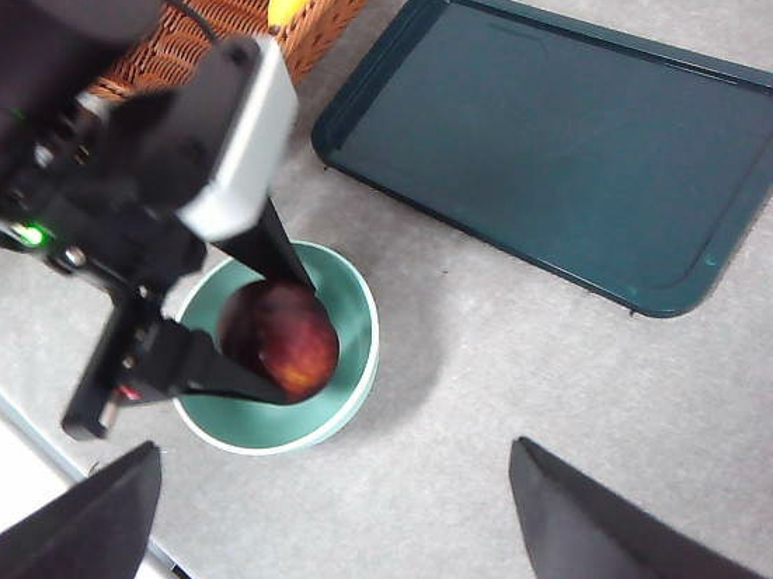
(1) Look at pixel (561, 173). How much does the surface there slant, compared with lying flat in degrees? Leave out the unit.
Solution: 1
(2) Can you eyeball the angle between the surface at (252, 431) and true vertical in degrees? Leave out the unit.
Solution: 33
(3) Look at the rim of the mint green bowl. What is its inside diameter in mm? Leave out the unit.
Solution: 111
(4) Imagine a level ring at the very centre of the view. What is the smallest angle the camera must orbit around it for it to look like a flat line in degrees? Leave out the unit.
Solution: 63
